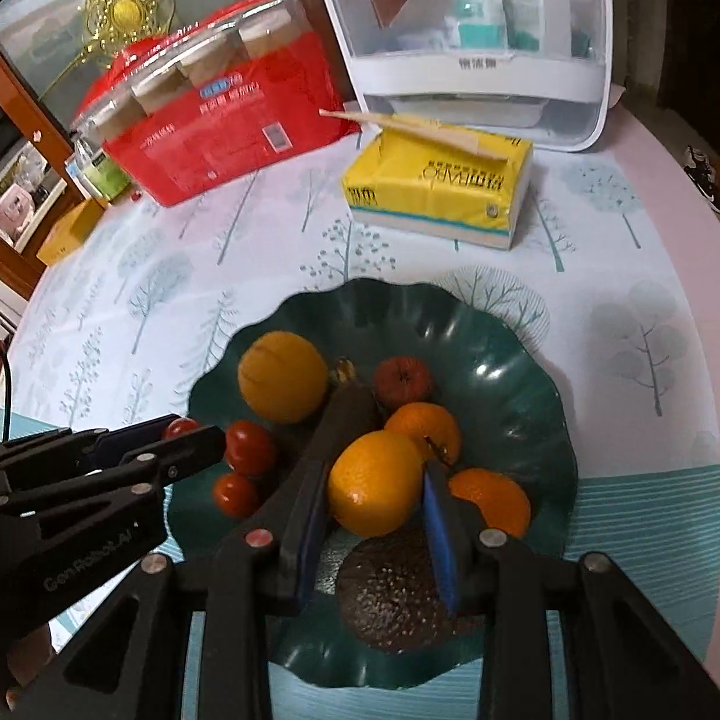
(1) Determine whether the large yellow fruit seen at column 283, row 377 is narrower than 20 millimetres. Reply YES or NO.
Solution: NO
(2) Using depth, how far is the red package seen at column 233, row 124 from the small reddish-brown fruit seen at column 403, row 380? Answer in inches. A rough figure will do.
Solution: 14 inches
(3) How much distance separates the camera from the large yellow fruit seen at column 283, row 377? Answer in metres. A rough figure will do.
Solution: 0.18 metres
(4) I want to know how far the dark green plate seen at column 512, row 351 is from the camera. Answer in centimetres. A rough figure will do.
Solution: 18 centimetres
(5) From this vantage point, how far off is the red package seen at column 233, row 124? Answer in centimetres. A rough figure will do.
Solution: 29 centimetres
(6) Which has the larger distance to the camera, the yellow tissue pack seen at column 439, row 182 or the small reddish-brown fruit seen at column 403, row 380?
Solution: the yellow tissue pack
